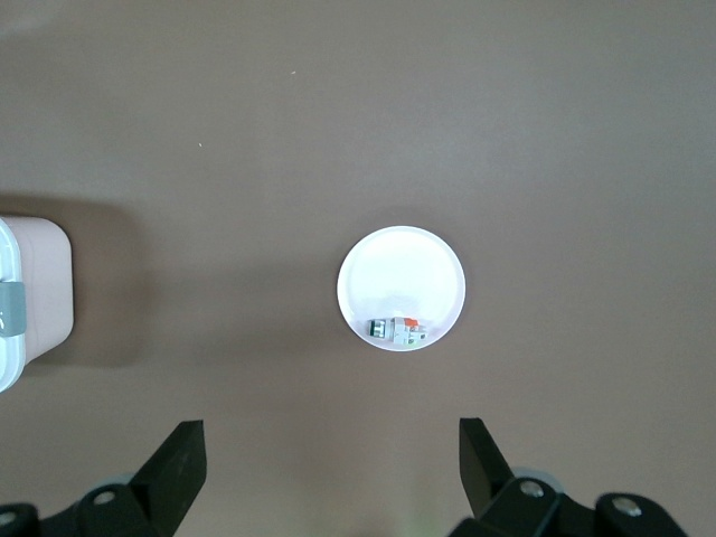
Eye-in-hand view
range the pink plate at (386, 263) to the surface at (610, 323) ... 348 millimetres
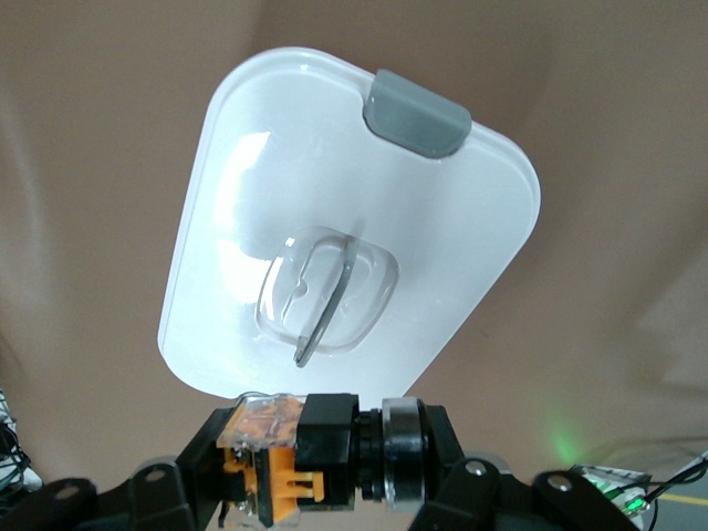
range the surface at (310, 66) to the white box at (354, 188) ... 79 millimetres
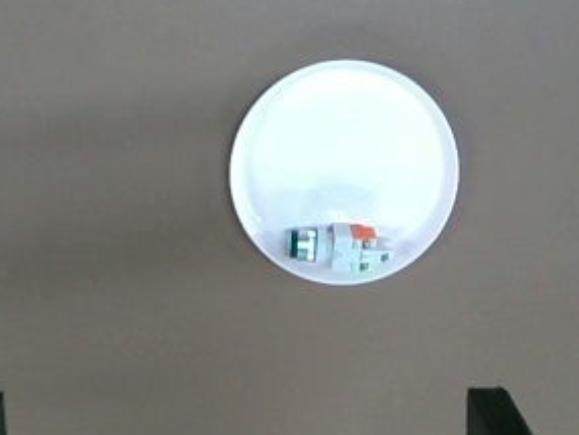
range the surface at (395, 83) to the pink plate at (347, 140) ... 61 millimetres
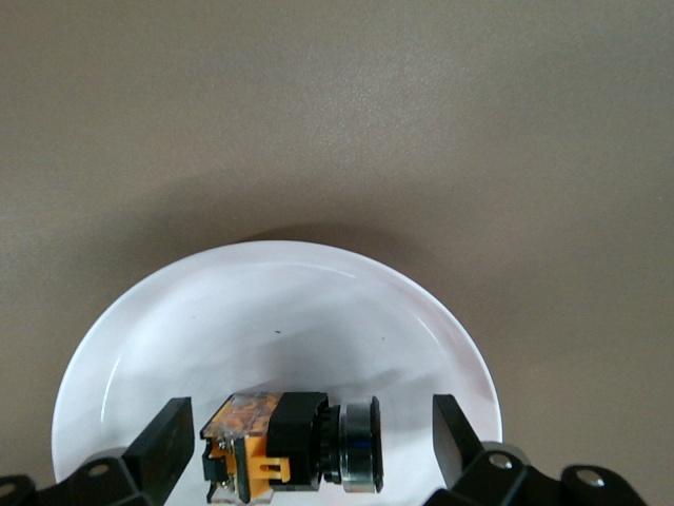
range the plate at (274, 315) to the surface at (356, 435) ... 59 millimetres
